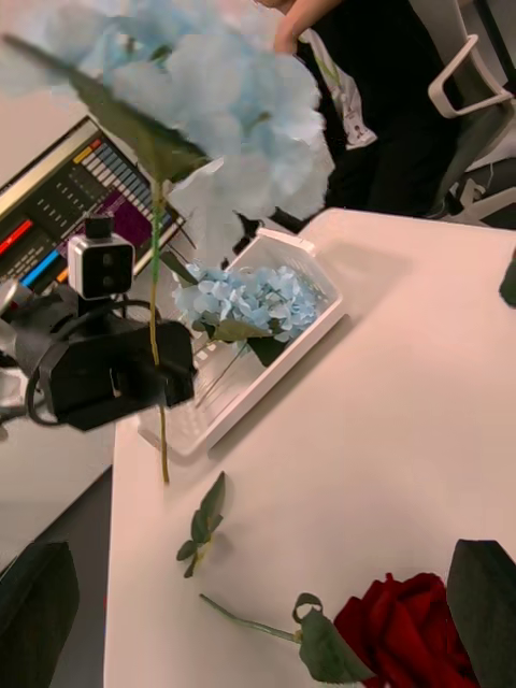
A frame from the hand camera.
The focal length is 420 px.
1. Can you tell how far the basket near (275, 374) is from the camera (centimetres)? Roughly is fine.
approximately 61 centimetres
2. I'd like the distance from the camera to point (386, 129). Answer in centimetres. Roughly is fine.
approximately 130 centimetres
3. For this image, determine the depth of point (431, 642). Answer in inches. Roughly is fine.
approximately 9 inches
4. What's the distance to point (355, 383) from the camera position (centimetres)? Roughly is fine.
approximately 53 centimetres
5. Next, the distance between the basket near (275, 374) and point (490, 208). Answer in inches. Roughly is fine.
approximately 55 inches
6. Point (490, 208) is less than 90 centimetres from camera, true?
nope
